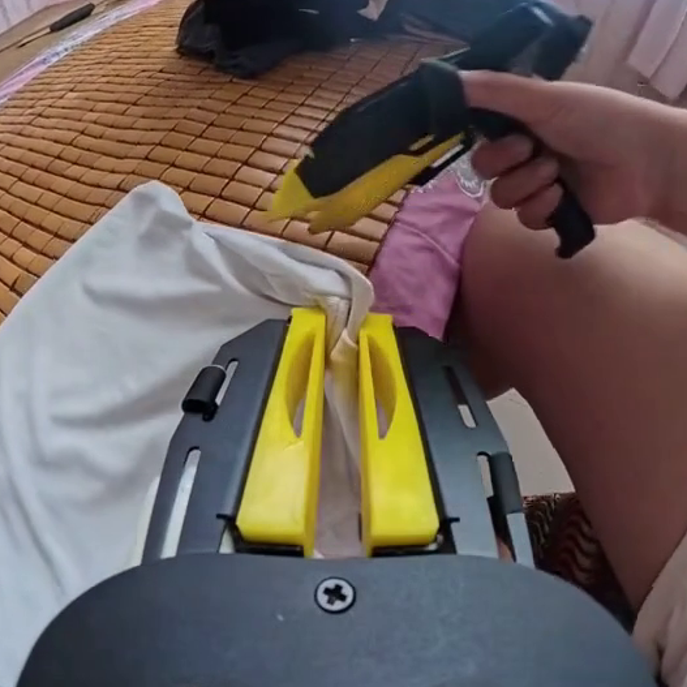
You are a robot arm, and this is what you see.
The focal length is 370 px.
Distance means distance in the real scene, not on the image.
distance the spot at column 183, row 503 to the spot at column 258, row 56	64.2 centimeters
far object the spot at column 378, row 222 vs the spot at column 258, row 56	the spot at column 258, row 56
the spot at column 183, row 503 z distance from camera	6.5 centimeters
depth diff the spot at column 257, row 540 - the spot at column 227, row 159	-31.9 centimeters
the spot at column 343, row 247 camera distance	32.9 centimeters
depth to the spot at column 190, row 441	7.6 centimeters
